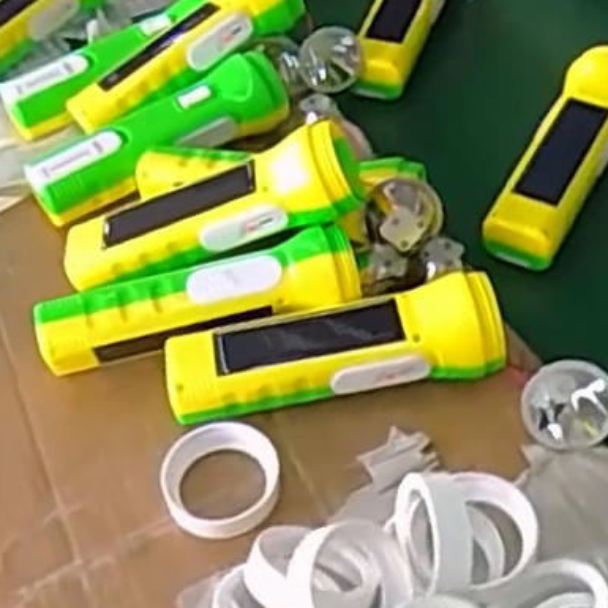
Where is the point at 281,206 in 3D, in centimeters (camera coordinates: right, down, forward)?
(-1.1, -5.0, 52.7)

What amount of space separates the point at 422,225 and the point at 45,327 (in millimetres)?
197

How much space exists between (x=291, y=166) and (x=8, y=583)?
235 millimetres

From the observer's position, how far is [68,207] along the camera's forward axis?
1.969 ft

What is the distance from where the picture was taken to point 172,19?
664 mm

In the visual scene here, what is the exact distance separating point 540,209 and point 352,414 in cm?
15.9

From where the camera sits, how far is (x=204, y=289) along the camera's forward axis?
1.704 feet

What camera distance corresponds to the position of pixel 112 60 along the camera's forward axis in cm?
64.8

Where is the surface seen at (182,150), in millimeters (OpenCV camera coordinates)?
(-69, -87, 591)

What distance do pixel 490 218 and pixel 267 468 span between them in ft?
0.61

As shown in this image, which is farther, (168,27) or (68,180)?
(168,27)

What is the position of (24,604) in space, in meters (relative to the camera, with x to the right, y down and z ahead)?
(-0.119, 0.127, 0.458)

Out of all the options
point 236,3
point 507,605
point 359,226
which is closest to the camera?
point 507,605

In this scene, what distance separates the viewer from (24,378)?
0.54 meters

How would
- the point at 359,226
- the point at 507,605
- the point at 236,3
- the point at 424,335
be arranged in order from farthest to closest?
1. the point at 236,3
2. the point at 359,226
3. the point at 424,335
4. the point at 507,605

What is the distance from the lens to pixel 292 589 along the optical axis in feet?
1.35

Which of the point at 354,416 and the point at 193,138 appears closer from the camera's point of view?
the point at 354,416

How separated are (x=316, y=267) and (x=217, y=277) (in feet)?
0.16

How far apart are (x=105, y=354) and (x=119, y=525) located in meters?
0.09

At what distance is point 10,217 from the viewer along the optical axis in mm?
614

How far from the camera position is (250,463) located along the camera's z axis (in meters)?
0.50

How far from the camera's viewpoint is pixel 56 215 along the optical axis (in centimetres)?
59.8

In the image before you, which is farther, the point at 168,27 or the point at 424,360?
the point at 168,27
